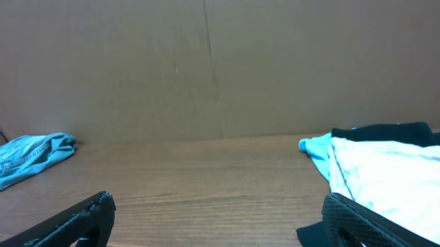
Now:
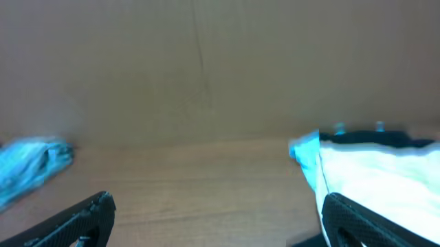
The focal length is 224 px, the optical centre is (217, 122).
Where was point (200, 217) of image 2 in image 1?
[200, 201]
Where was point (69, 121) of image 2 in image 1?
[76, 112]
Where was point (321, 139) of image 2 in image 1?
[334, 133]
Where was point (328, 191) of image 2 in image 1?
[344, 177]
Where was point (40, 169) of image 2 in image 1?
[41, 156]
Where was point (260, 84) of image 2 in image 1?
[269, 74]
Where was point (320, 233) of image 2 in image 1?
hidden
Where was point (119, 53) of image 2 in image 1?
[131, 41]
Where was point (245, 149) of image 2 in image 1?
[252, 143]
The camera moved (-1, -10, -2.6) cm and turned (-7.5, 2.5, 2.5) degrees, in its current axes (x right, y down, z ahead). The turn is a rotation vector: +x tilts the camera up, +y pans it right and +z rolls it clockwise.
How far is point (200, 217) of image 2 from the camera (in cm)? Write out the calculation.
Same point in image 1: (200, 201)
Lens distortion: small
With the camera's turn undone = (200, 201) rotated by (7.5, -2.5, -2.5) degrees = (194, 170)
Disparity in y = 170 - 217 = -47 px
Pixels from centre = 170 - 122 = 48 px
Depth = (focal length · move down - pixels from centre · move ahead) / disparity = (224 · (-10) - 48 · (-2.6)) / (-47) = (-2240 - (-124.8)) / (-47) = -2115.2 / (-47) = 45.0 cm
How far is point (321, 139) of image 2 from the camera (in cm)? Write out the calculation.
Same point in image 1: (334, 133)
Lens distortion: small
With the camera's turn undone = (334, 133) rotated by (7.5, -2.5, -2.5) degrees = (322, 99)
Disparity in y = 99 - 139 = -40 px
Pixels from centre = 99 - 122 = -23 px
Depth = (focal length · move down - pixels from centre · move ahead) / disparity = (224 · (-10) - (-23) · (-2.6)) / (-40) = (-2240 - 59.8) / (-40) = -2299.8 / (-40) = 57.5 cm
